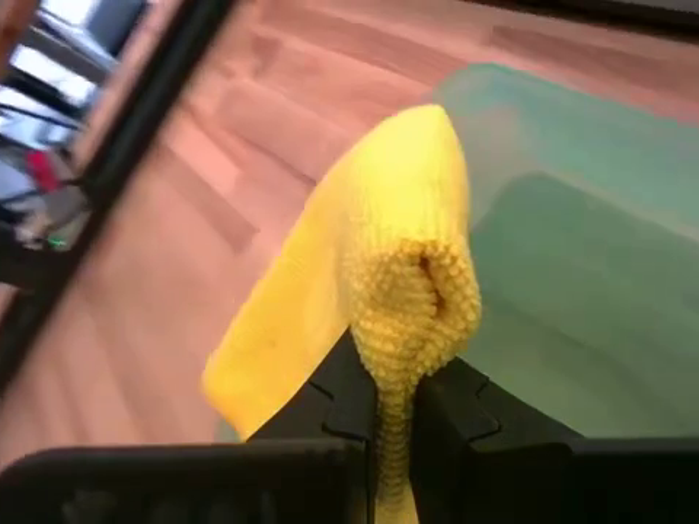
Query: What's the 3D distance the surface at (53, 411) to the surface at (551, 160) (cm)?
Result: 45.4 centimetres
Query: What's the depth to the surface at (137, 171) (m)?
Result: 0.461 metres
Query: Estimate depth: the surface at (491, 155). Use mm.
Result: 234 millimetres
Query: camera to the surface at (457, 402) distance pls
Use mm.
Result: 69 millimetres
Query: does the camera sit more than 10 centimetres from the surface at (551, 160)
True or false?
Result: true
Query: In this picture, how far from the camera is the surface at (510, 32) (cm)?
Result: 24.7 centimetres
